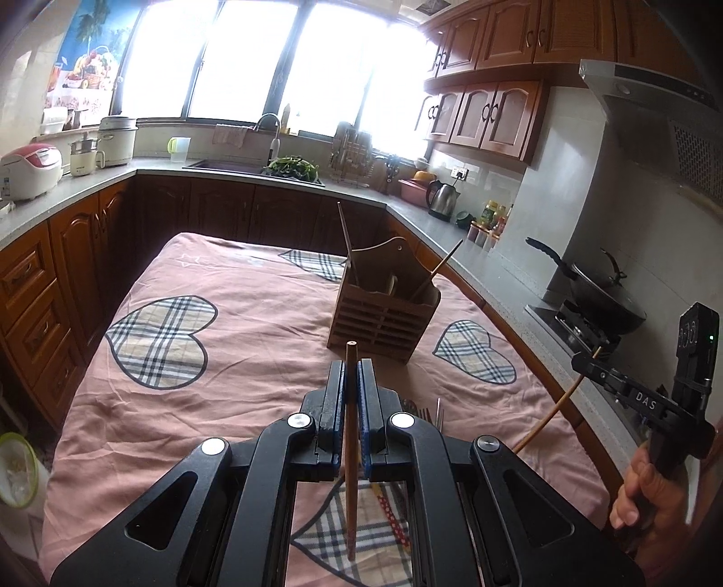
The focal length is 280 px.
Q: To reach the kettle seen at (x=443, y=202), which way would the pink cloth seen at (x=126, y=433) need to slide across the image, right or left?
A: Right
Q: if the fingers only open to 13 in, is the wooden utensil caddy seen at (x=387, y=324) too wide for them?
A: No
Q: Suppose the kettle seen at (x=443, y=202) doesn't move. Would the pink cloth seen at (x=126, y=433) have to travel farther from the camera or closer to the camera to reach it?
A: Farther
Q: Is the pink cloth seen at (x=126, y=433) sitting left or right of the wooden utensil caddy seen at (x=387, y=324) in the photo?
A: Left
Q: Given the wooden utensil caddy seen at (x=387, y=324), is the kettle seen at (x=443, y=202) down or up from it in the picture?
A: Up
